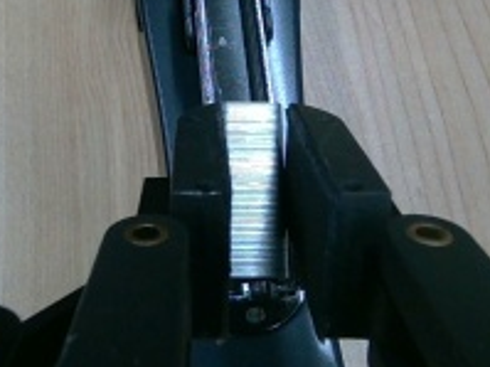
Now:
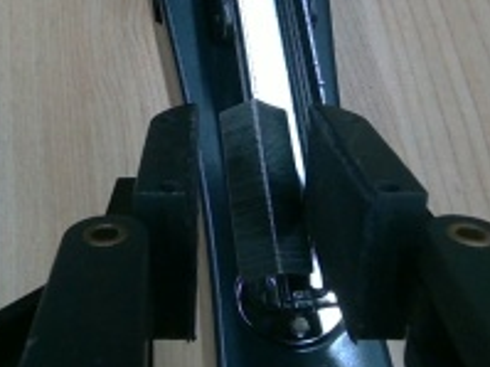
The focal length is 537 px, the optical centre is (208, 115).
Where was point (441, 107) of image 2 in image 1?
[408, 113]
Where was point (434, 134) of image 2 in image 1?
[399, 139]
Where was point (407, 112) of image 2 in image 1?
[374, 118]
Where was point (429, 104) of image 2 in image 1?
[396, 111]
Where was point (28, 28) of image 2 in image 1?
[22, 36]
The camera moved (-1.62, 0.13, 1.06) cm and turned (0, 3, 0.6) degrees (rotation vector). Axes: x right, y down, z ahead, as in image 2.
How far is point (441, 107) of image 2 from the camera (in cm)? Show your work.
Match in image 1: (408, 113)
Lens distortion: small
With the camera's turn undone = (408, 113) rotated by (0, -3, -0.6) degrees = (377, 111)
Disparity in x = 377 - 441 = -64 px
Pixels from centre = 377 - 208 = 169 px
Depth = (focal length × move right - pixels from centre × move ahead) / disparity = (537 × (-1.62) - 169 × 1.06) / (-64) = (-869.94 - 179.14) / (-64) = -1049.08 / (-64) = 16.4 cm
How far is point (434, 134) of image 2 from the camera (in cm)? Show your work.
Match in image 1: (399, 139)
Lens distortion: small
With the camera's turn undone = (399, 139) rotated by (0, -3, -0.6) degrees = (368, 137)
Disparity in x = 368 - 434 = -66 px
Pixels from centre = 368 - 208 = 160 px
Depth = (focal length × move right - pixels from centre × move ahead) / disparity = (537 × (-1.62) - 160 × 1.06) / (-66) = (-869.94 - 169.6) / (-66) = -1039.54 / (-66) = 15.8 cm
